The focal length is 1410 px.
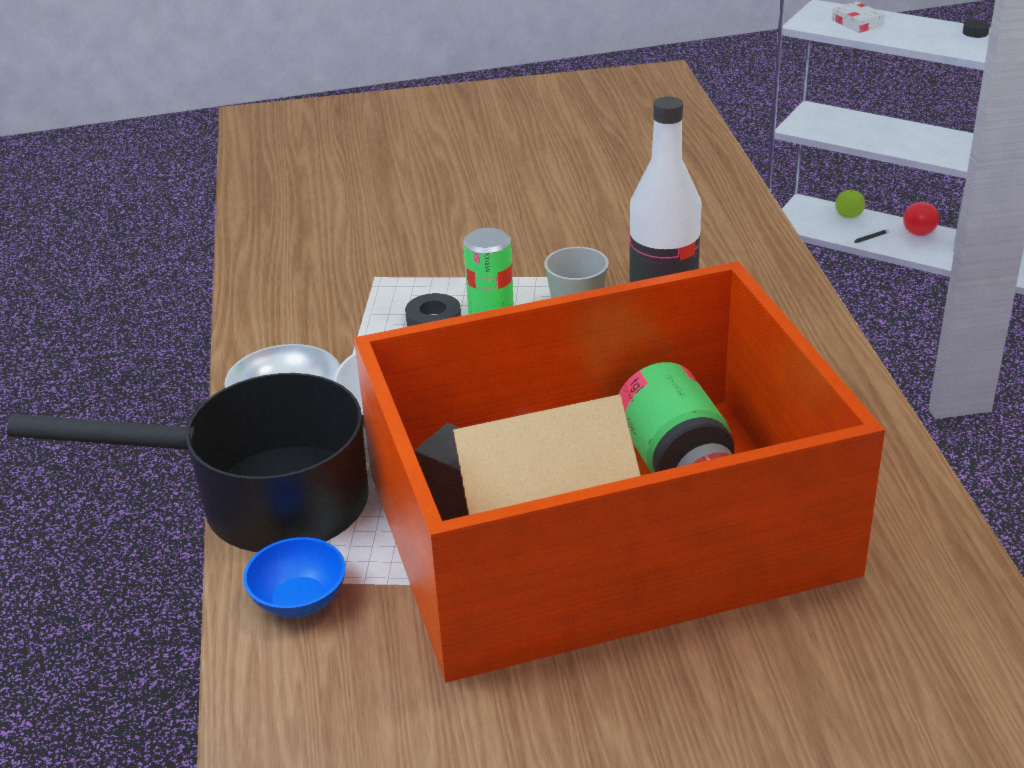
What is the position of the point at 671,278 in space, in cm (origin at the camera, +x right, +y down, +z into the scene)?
(16.0, -10.6, 141.7)

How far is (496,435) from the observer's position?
4.134 ft

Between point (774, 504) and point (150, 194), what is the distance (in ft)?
9.142

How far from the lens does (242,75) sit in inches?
160.37

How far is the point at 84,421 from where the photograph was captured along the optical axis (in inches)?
53.43

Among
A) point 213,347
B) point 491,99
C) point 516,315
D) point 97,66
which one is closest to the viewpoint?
point 516,315

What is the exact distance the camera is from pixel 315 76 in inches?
162.57

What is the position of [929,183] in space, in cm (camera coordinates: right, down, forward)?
(105.0, -50.4, 355.2)

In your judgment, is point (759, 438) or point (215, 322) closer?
point (759, 438)

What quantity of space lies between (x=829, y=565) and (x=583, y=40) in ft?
10.587

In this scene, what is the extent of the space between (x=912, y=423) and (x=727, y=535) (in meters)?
0.367

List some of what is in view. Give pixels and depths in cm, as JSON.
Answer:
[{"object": "box", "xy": [545, 454], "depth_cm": 124.7}, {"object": "can", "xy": [488, 270], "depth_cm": 156.6}]

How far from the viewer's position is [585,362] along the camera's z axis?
1437 millimetres

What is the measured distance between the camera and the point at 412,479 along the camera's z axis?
117.5 cm

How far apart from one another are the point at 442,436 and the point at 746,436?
0.340 metres

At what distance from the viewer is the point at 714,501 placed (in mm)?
1191

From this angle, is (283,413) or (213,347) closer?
(283,413)

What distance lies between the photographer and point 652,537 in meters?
1.193
